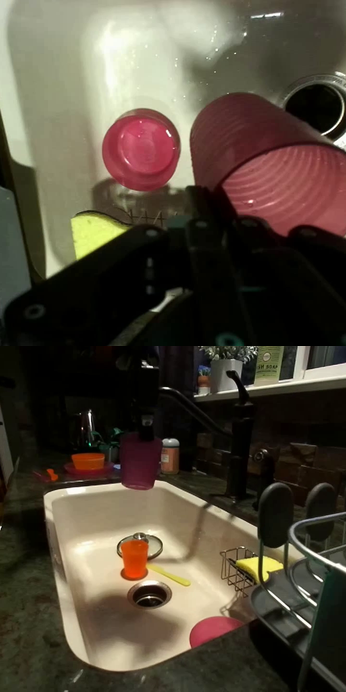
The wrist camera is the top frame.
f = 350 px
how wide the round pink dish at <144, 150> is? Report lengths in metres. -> 0.122m
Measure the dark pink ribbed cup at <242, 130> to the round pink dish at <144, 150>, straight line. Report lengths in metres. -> 0.414m
